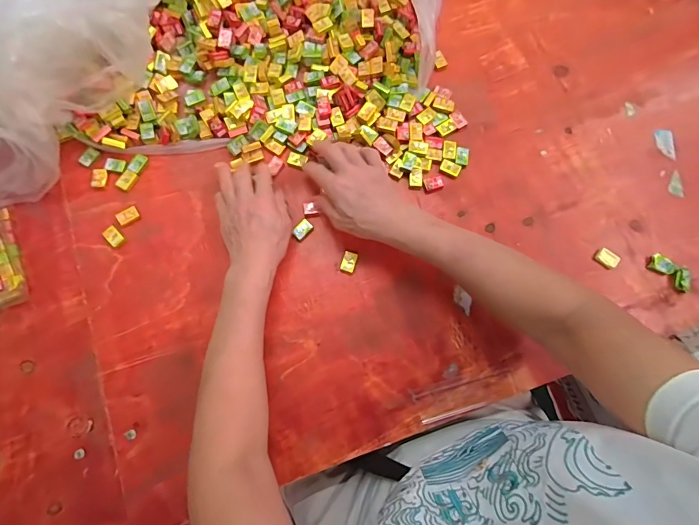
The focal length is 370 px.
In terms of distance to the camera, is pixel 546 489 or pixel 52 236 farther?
pixel 52 236

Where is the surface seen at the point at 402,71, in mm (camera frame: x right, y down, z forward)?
(74, -263, 510)

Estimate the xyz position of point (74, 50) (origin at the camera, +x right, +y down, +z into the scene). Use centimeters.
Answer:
(-33.3, -25.7, 44.8)

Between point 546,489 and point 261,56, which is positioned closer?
point 546,489

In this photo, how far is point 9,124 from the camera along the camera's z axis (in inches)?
15.99

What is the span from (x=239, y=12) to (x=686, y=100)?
2.112 feet

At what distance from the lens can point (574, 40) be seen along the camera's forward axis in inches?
21.43

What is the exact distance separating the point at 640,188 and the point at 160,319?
64.7cm

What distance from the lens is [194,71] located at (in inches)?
20.35

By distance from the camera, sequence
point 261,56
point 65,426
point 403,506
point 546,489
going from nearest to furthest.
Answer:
point 546,489
point 403,506
point 65,426
point 261,56

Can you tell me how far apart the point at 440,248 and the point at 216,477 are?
0.971 feet

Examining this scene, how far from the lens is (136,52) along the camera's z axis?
1.393 ft

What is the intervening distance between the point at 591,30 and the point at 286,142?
48.3cm

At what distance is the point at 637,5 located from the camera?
1.861 feet

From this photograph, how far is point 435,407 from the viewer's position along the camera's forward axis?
1.430ft

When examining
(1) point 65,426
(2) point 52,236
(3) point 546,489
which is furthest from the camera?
(2) point 52,236

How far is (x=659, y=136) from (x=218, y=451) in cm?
67.5

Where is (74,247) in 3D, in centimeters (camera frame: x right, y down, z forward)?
(-34.9, -2.0, 46.9)

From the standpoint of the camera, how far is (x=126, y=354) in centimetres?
43.9

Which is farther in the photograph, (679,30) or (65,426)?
(679,30)

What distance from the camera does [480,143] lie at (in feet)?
1.664

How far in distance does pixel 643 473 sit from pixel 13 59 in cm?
63.6

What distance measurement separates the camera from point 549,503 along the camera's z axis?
0.259 metres
